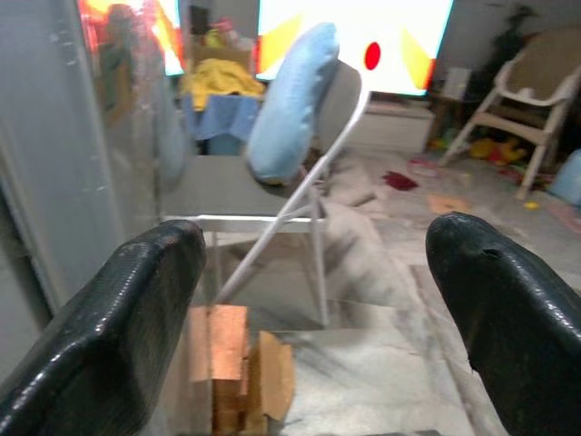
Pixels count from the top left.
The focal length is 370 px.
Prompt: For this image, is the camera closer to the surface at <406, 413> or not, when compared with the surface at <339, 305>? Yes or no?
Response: Yes.

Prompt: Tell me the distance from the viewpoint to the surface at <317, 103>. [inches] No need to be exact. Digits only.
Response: 38

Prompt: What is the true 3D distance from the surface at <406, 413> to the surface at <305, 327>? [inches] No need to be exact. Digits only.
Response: 14

